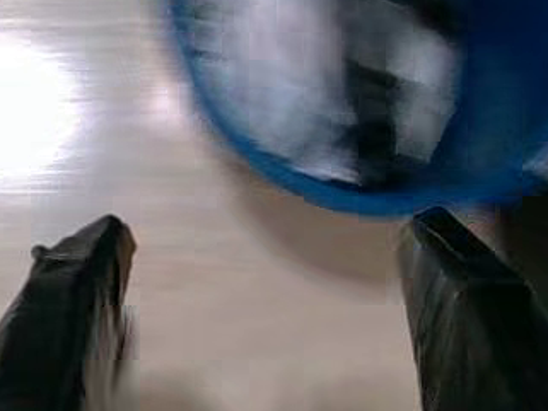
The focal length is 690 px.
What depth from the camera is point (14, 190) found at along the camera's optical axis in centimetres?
61.9

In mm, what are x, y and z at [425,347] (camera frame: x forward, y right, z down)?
(96, 20, 19)

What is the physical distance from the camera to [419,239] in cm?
10.1

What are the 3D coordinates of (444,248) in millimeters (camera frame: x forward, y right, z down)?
(95, 22, 5)

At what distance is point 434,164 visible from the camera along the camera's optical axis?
53.2 centimetres

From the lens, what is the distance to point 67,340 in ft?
0.239

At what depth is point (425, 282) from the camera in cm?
9.7

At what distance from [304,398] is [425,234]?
1.886ft

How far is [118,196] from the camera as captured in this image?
620 mm

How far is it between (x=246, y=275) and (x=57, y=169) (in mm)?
199

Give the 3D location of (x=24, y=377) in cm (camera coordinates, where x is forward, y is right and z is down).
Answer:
(6.8, -2.5, 1.7)

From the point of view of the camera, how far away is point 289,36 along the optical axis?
1.764 ft

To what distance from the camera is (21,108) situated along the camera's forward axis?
62.2 cm

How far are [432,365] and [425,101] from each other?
0.469m

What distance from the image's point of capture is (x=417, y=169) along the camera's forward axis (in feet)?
1.786

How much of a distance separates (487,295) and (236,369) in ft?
1.893
